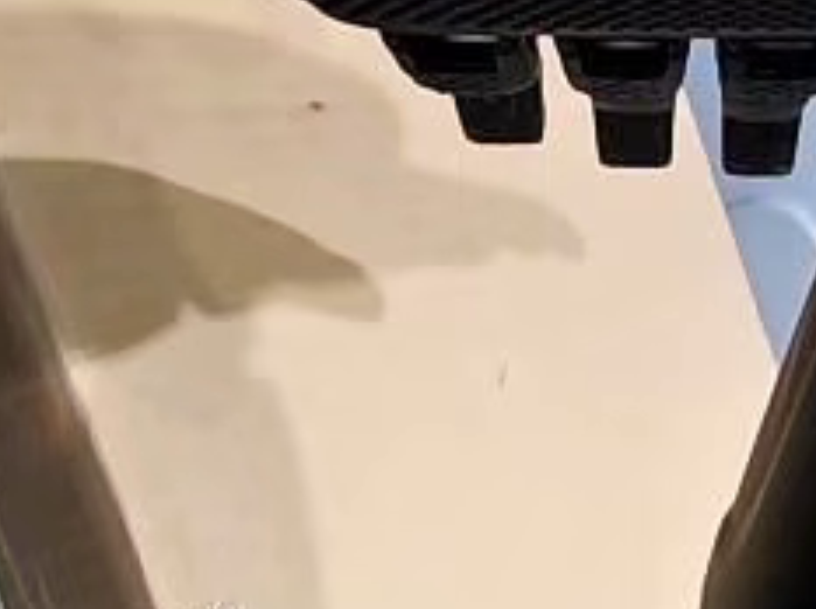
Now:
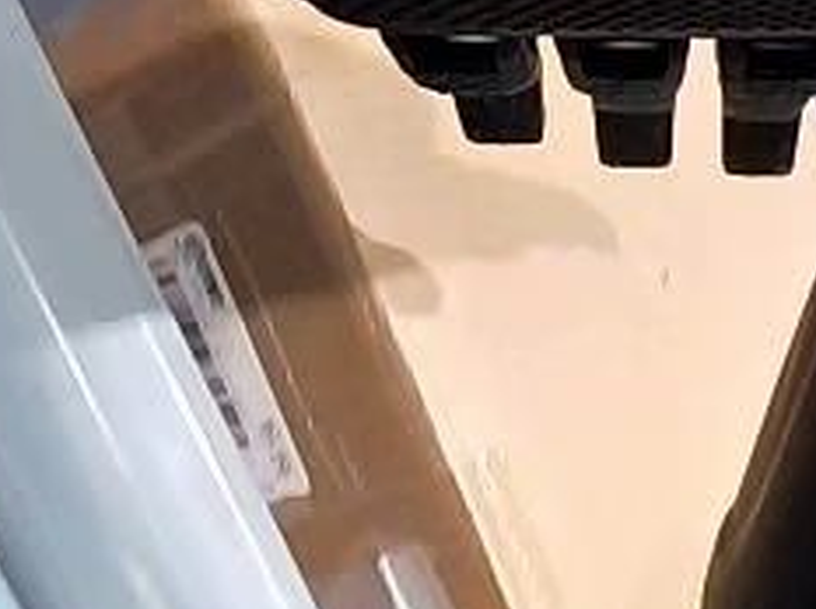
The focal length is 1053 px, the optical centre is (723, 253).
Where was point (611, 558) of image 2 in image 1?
out of view
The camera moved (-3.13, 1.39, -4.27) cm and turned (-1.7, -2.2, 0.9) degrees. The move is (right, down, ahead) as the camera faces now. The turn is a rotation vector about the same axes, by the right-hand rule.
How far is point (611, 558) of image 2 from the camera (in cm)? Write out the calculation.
Same point in image 1: out of view, so can't triangulate
Estimated depth: about 26.8 cm
